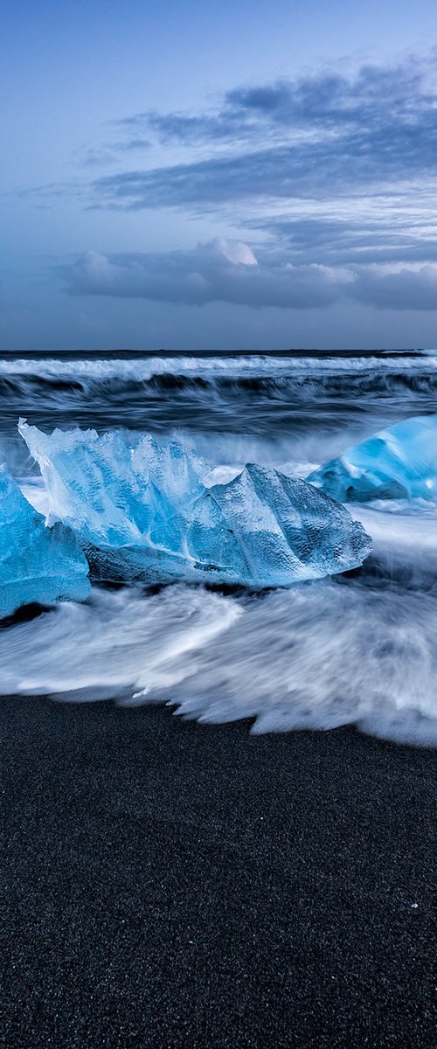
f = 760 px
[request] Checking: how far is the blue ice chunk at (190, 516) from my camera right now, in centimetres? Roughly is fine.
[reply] roughly 310 centimetres
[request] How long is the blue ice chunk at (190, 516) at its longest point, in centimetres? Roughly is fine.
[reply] roughly 135 centimetres
